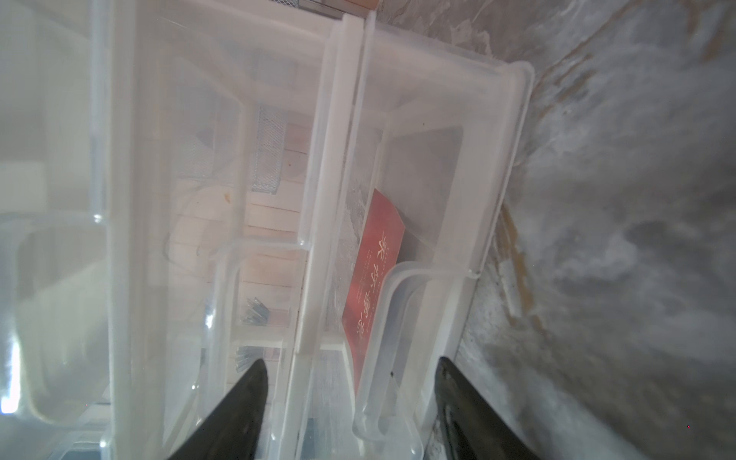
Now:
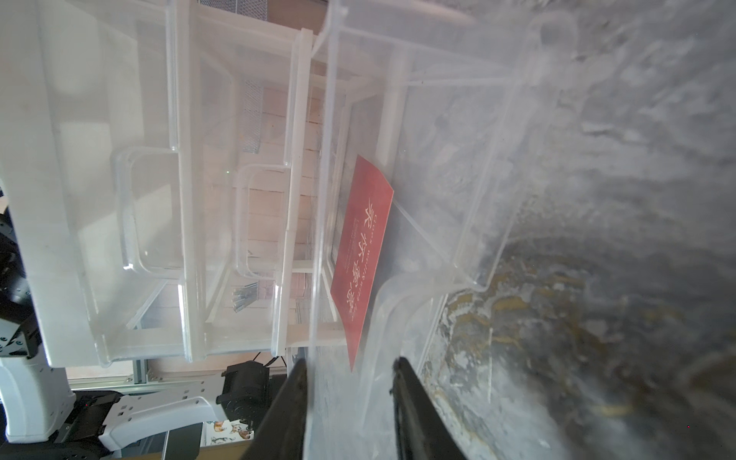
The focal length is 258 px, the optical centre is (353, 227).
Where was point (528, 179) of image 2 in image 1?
moved
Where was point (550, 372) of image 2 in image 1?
moved
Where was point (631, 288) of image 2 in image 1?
moved
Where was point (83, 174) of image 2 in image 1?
out of view
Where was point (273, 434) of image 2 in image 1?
on the gripper
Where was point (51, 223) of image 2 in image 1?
out of view
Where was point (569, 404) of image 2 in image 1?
moved
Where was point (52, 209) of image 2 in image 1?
out of view
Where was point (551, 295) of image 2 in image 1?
moved
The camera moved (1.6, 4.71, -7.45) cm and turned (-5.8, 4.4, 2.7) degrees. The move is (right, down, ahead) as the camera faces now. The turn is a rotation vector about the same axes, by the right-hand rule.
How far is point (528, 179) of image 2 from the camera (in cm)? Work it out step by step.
In image 1: it moved, so can't triangulate
Depth ≈ 8.7 cm
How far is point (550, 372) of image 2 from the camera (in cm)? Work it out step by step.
In image 1: it moved, so can't triangulate
Depth ≈ 7.7 cm
